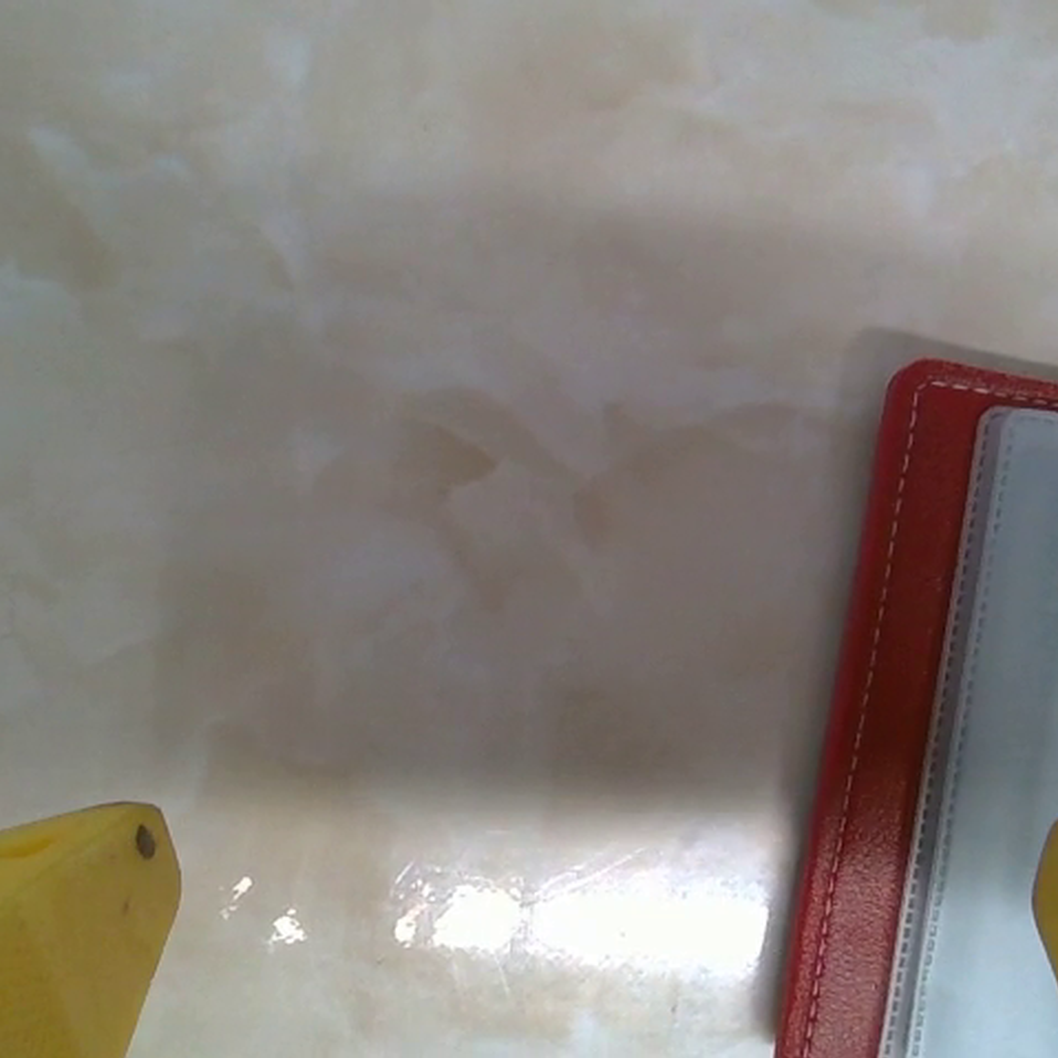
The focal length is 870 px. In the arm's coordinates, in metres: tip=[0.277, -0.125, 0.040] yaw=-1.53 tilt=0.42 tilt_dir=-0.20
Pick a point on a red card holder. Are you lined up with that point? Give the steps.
Red card holder: at (891, 650)
Going straight down, the gripper lands at: (584, 770)
Offset right in the image ≈ 0.043 m
Offset up in the image ≈ 0.017 m
Image right, in the arm's axes = (cos(yaw), sin(yaw)) = (cos(-1.53), sin(-1.53)) = (0.041, -0.999)
Image up, in the arm's axes = (-sin(yaw), cos(yaw)) = (0.999, 0.041)
Move = offset right × image right + offset up × image up = 0.043 × (0.041, -0.999) + 0.017 × (0.999, 0.041) = (0.019, -0.042) m
Goal = tip + move = (0.277, -0.125) + (0.019, -0.042) = (0.296, -0.167) m
Length of the move = √(0.019² + (-0.042)²) = 0.046 m
Lined up (within 0.02 m)? 0.046 ≥ 0.02, so no
